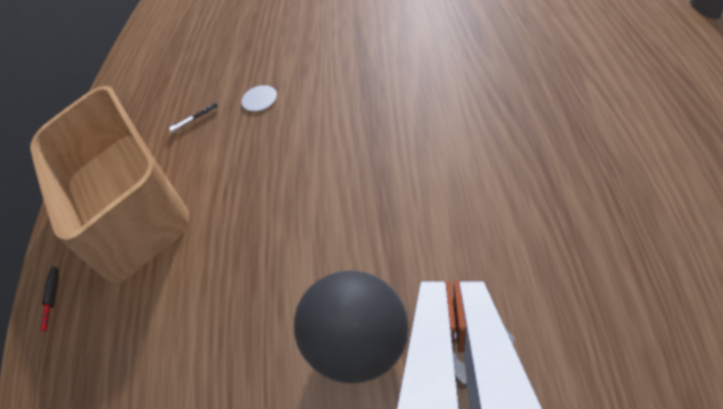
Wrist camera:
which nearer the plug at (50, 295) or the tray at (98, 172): The plug
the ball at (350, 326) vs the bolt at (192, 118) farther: The bolt
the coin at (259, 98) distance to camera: 25 cm
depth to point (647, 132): 22 cm
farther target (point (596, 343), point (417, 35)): Point (417, 35)
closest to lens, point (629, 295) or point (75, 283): Point (629, 295)
